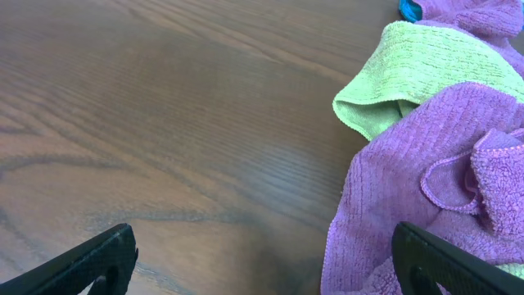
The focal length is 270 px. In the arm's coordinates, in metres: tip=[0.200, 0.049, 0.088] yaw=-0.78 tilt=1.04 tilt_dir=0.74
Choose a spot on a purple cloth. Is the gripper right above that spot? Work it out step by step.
Purple cloth: at (435, 174)
Going straight down, the gripper lands at: (246, 284)
Error right in the picture ≈ 0.145 m
Error up in the picture ≈ 0.076 m
Picture right, in the arm's axes = (cos(yaw), sin(yaw)) = (cos(-0.78), sin(-0.78)) = (0.711, -0.703)
Picture up, in the arm's axes = (-sin(yaw), cos(yaw)) = (0.703, 0.711)
Move = error right * picture right + error up * picture up = 0.145 * (0.711, -0.703) + 0.076 * (0.703, 0.711) = (0.157, -0.048) m
Goal = tip + move = (0.200, 0.049) + (0.157, -0.048) = (0.357, 0.001) m
Length of the move = sqrt(0.157^2 + (-0.048)^2) = 0.164 m
Lined up (within 0.02 m)? 0.164 >= 0.02, so no
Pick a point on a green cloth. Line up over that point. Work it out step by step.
Green cloth: at (426, 57)
Going straight down, the gripper lands at: (246, 284)
Error right in the picture ≈ 0.147 m
Error up in the picture ≈ 0.170 m
Picture right, in the arm's axes = (cos(yaw), sin(yaw)) = (cos(-0.78), sin(-0.78)) = (0.711, -0.703)
Picture up, in the arm's axes = (-sin(yaw), cos(yaw)) = (0.703, 0.711)
Move = error right * picture right + error up * picture up = 0.147 * (0.711, -0.703) + 0.170 * (0.703, 0.711) = (0.224, 0.018) m
Goal = tip + move = (0.200, 0.049) + (0.224, 0.018) = (0.424, 0.067) m
Length of the move = sqrt(0.224^2 + 0.018^2) = 0.225 m
Already lined up (within 0.02 m)? 0.225 >= 0.02, so no
